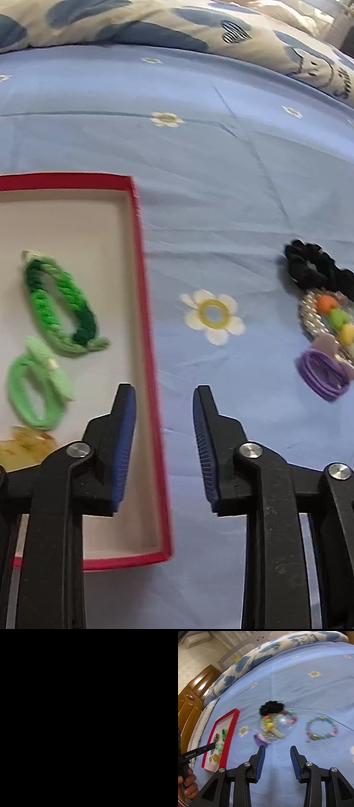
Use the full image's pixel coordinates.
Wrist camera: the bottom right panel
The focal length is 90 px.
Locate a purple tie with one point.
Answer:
[259, 740]

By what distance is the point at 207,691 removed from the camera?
3.716 feet

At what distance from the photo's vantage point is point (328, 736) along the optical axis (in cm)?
13.1

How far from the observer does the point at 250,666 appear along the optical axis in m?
0.759

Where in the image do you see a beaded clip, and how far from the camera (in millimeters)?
(273,727), 205 millimeters

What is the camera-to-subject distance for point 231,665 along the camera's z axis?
4.659 feet

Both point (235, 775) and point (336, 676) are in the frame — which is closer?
point (235, 775)

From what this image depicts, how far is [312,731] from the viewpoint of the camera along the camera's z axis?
158mm

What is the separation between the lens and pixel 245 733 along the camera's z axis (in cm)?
27.7

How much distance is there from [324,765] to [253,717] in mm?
257

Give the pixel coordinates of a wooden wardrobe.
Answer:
(183, 707)

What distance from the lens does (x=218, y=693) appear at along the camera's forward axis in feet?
2.963

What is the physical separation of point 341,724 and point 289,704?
0.153m

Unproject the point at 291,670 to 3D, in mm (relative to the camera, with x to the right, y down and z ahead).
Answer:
(114, -235, 358)

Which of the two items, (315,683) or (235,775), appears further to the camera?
(315,683)

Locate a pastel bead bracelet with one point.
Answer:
(321, 727)

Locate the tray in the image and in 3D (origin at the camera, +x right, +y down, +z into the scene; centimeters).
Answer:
(232, 727), at (-13.4, 3.1, 32.5)

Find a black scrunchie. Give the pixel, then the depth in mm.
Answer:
(271, 709), 227 mm

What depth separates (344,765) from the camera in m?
0.081

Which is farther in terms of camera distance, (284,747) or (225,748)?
(225,748)

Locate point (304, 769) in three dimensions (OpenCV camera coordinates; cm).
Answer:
(3.6, 4.7, 6.6)

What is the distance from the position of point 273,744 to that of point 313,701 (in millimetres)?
153

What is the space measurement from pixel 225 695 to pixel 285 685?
2.148 ft
